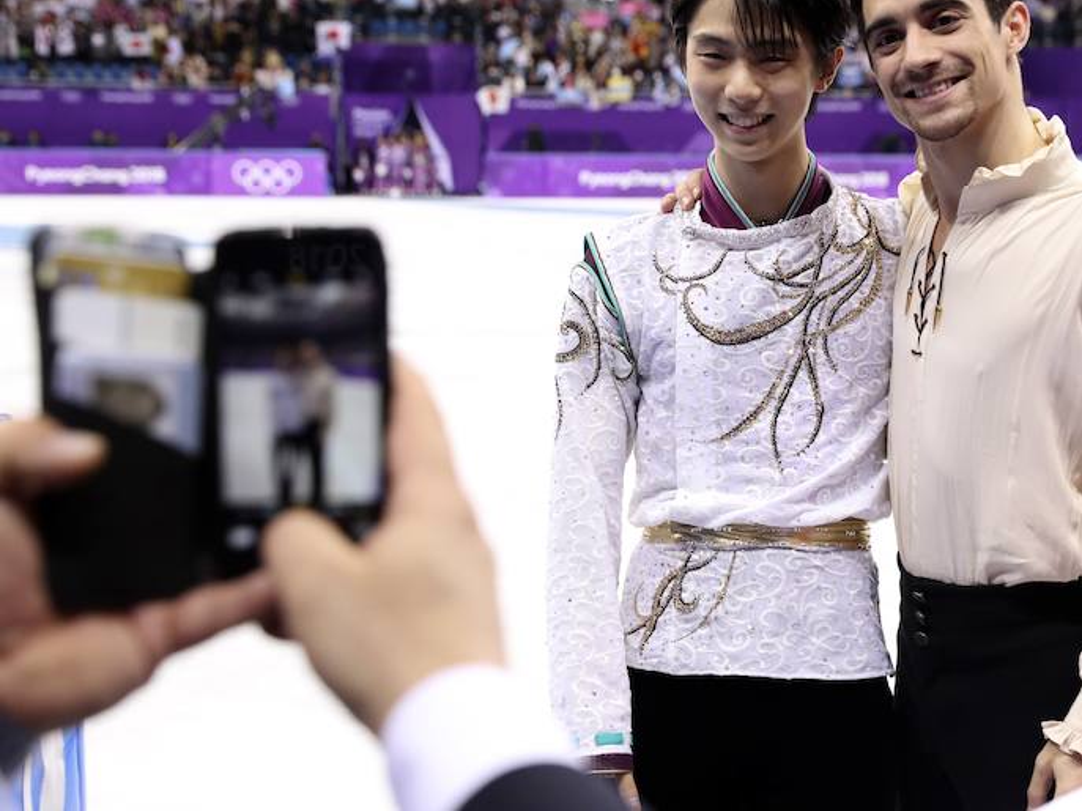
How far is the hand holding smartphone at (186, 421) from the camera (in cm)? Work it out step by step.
Opposite edges: (122, 229), (122, 610)
True size parallel to the image plane ≈ 14.4 cm
Apparent size = 610 - 229 = 381 px
Focal length ≈ 1360 px
Depth = focal length × true size / apparent size = 1360 × 14.4 / 381 = 51.4 cm
